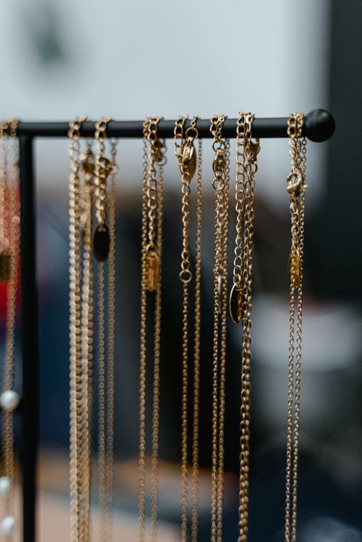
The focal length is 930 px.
The depth of the gold charm seen at 152,270 is 321mm.
The depth of the delicate chain seen at 111,344 is 346mm.
The depth of the black horizontal bar is 307mm.
The physical width of the delicate chain seen at 111,344 comes out to 2mm.
The length of the gold charm seen at 152,270 is about 14mm.
